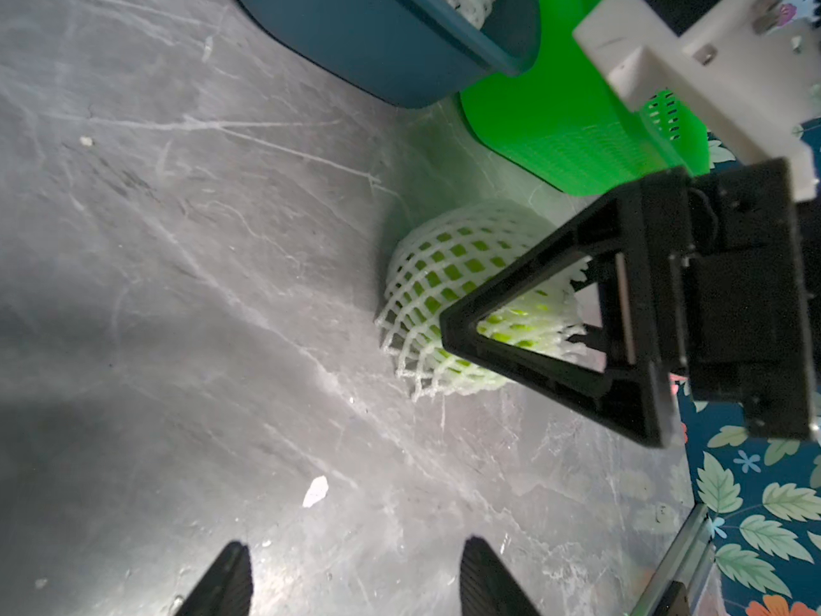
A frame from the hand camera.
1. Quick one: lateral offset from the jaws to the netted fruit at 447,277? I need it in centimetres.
3.4 centimetres right
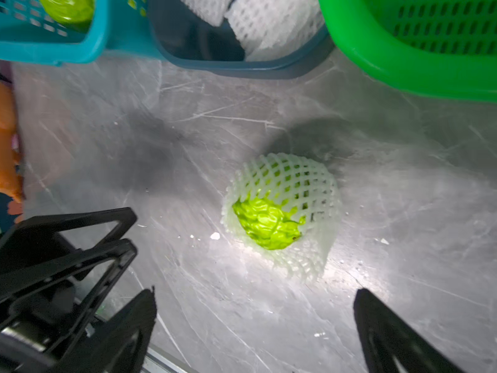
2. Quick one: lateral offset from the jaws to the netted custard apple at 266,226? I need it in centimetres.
1.2 centimetres right
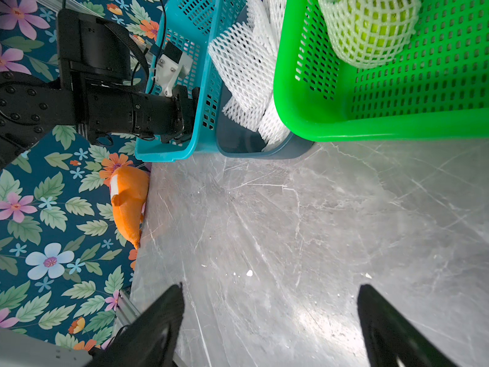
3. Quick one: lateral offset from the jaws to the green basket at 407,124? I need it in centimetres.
9.2 centimetres right
